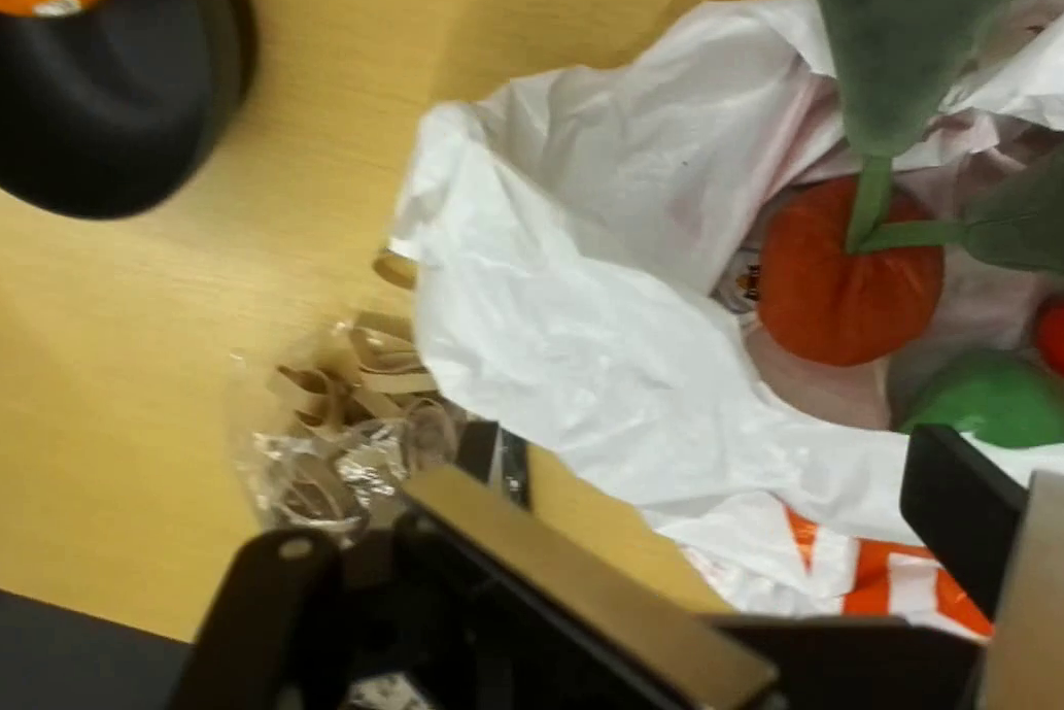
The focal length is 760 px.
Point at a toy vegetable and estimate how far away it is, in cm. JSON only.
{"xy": [847, 277], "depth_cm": 32.2}
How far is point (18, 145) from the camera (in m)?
0.383
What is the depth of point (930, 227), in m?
0.317
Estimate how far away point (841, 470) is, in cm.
29.2
